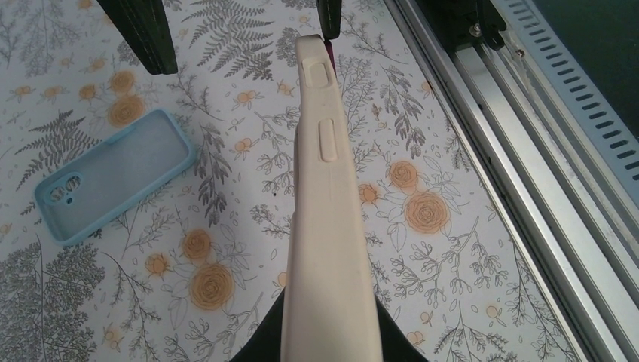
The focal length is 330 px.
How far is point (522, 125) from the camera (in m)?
0.32
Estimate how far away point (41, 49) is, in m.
0.39
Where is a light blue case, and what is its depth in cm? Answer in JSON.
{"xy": [102, 182], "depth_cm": 32.4}
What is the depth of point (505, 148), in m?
0.32
